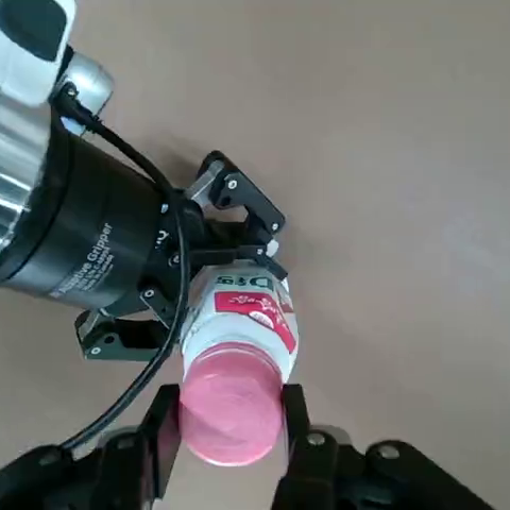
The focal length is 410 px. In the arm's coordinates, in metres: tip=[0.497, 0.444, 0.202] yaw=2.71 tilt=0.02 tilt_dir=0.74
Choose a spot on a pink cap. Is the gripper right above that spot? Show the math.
Pink cap: pixel (230, 409)
Going straight down, the gripper lands at: (233, 400)
Offset right in the picture: about 0.000 m
Offset up in the picture: about 0.001 m
Picture right, in the arm's axes = (cos(yaw), sin(yaw)) = (cos(2.71), sin(2.71)) = (-0.908, 0.418)
Picture up, in the arm's axes = (-sin(yaw), cos(yaw)) = (-0.418, -0.908)
Move = offset right * picture right + offset up * picture up = 0.000 * (-0.908, 0.418) + 0.001 * (-0.418, -0.908) = (0.000, -0.001) m
New position = tip + move = (0.497, 0.444) + (0.000, -0.001) = (0.497, 0.443) m
Length of the move = sqrt(0.000^2 + (-0.001)^2) = 0.001 m
Lined up (within 0.02 m)? 0.001 < 0.02, so yes
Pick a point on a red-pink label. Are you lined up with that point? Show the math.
Red-pink label: pixel (260, 307)
Going straight down, the gripper lands at: (233, 400)
Offset right in the picture: about 0.011 m
Offset up in the picture: about 0.025 m
Picture right, in the arm's axes = (cos(yaw), sin(yaw)) = (cos(2.71), sin(2.71)) = (-0.908, 0.418)
Picture up, in the arm's axes = (-sin(yaw), cos(yaw)) = (-0.418, -0.908)
Move = offset right * picture right + offset up * picture up = 0.011 * (-0.908, 0.418) + 0.025 * (-0.418, -0.908) = (-0.020, -0.018) m
New position = tip + move = (0.497, 0.444) + (-0.020, -0.018) = (0.477, 0.426) m
Length of the move = sqrt((-0.020)^2 + (-0.018)^2) = 0.027 m
Lined up (within 0.02 m)? 0.027 >= 0.02, so no
